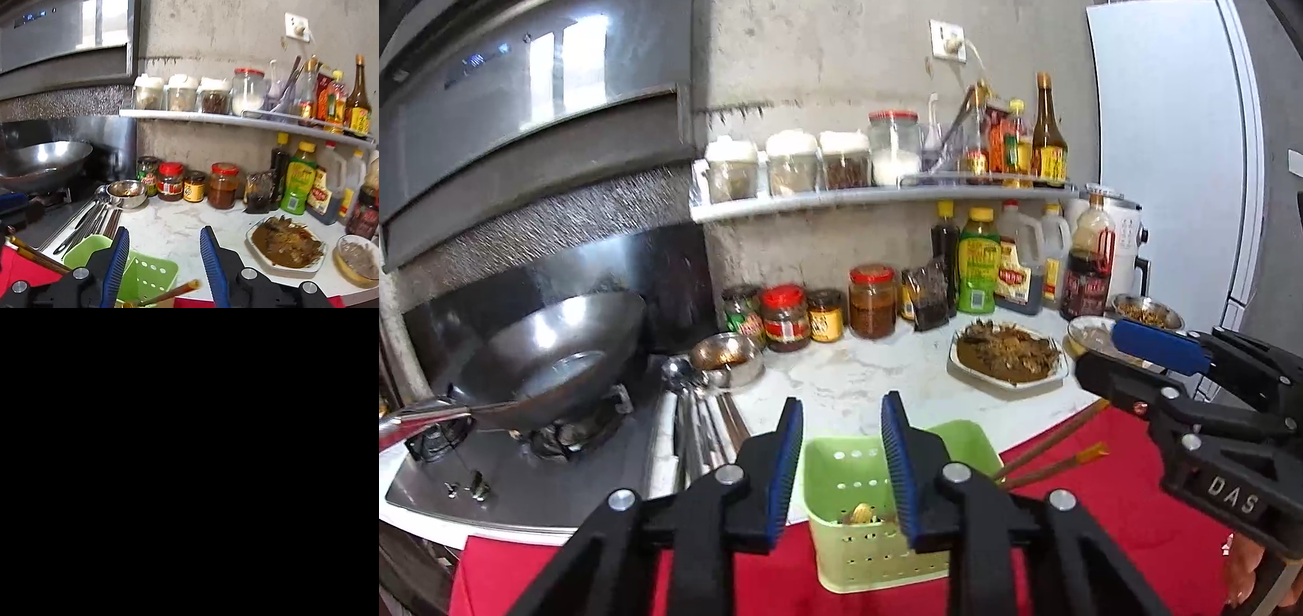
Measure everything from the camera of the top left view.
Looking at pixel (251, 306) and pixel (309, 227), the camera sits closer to pixel (251, 306).
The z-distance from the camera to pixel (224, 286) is 7.2 centimetres.
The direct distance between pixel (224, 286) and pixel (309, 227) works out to 64.0 centimetres.
